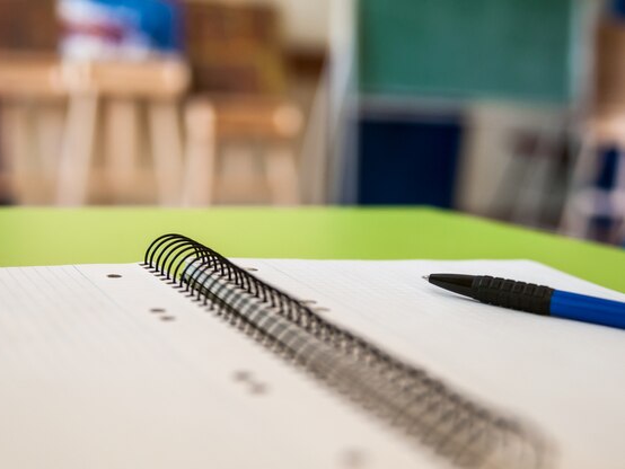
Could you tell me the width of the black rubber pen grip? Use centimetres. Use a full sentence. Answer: The physical width of the black rubber pen grip comes out to 1.1 cm.
